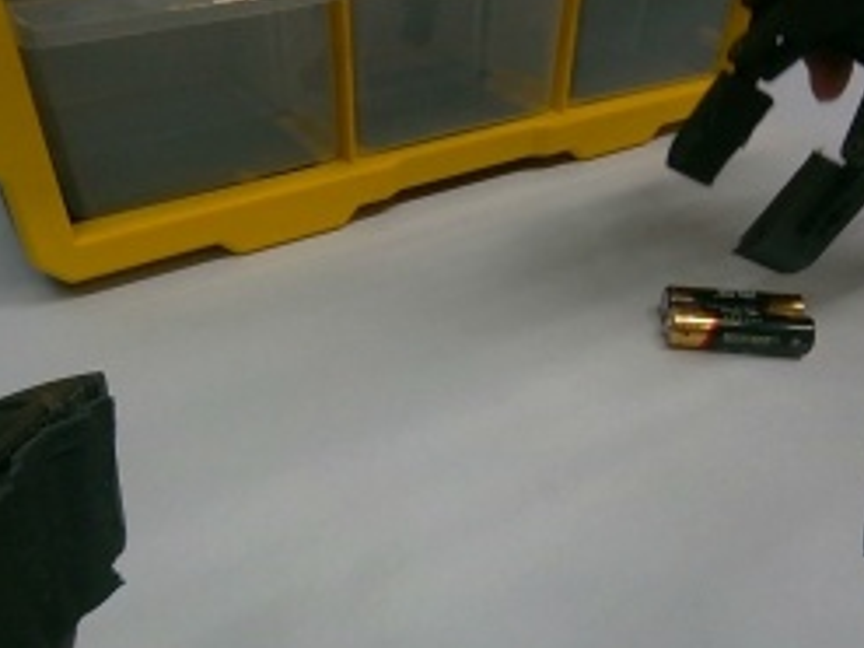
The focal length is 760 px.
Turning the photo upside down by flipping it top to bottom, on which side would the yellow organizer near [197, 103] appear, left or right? left
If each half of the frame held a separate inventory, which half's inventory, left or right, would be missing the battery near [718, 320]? left
